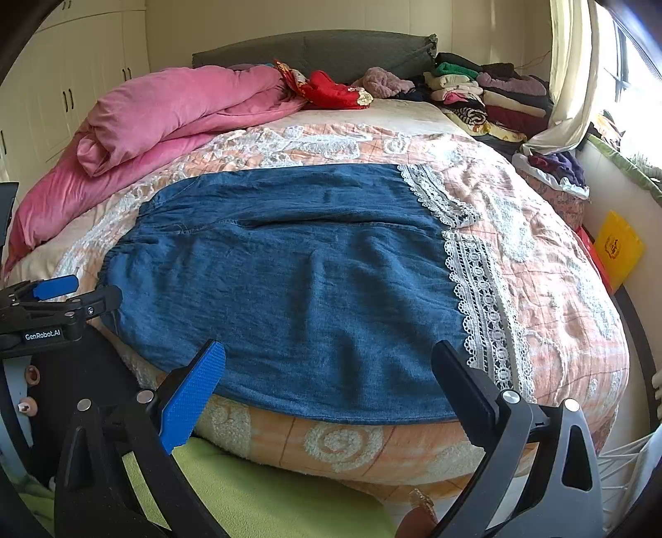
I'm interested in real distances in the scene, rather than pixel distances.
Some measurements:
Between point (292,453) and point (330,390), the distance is 0.08 metres.
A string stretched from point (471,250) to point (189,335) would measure 0.31 metres.
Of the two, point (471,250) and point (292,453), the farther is point (471,250).
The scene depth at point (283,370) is 0.19 metres.
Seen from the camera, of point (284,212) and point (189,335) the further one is point (284,212).
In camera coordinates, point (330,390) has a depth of 0.18 metres.
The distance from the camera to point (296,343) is 0.20 metres.
